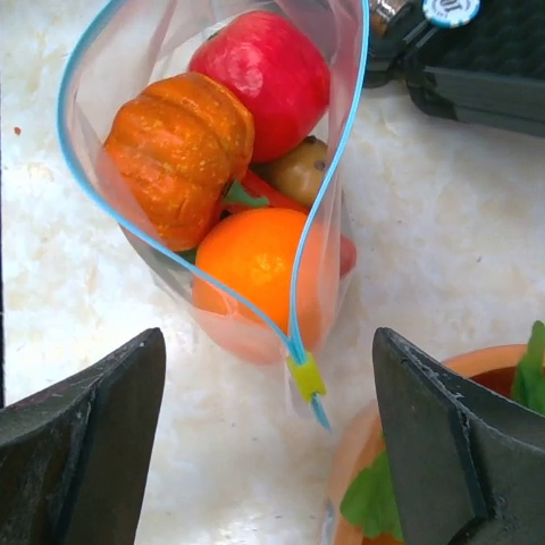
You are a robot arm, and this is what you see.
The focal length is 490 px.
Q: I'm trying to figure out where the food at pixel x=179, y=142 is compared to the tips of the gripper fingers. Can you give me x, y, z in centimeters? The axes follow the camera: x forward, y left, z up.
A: (4.4, 3.6, 7.3)
